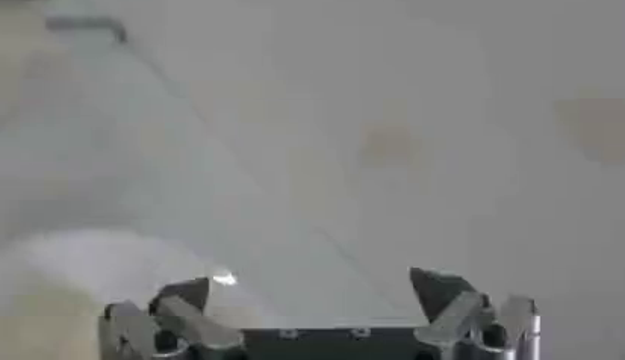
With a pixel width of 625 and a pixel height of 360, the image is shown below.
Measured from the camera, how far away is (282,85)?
23.80 inches

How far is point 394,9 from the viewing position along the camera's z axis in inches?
21.15

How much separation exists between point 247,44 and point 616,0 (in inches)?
15.42

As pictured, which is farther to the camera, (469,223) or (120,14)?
(120,14)

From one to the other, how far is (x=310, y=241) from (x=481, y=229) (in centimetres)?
20.0

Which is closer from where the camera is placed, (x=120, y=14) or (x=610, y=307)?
(x=610, y=307)

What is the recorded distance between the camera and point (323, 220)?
25.02 inches

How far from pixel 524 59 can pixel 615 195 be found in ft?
0.550

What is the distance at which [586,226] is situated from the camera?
533 mm

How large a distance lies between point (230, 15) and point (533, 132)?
37.4 centimetres

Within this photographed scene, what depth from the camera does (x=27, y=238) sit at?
14.01 inches

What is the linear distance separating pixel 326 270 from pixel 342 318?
0.213ft

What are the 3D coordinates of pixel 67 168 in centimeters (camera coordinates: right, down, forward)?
(-22.0, -1.0, 43.1)

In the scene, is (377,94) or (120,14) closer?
(377,94)

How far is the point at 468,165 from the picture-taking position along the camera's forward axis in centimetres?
55.6

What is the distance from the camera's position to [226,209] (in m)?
0.545

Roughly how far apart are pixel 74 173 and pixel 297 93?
27.6cm

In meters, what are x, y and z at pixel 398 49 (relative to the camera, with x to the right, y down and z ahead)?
(0.095, -0.145, 0.546)

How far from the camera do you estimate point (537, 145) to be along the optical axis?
1.730 feet

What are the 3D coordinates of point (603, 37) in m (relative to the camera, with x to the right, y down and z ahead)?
(0.279, -0.138, 0.480)

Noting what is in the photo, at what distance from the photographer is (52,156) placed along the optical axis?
429 millimetres
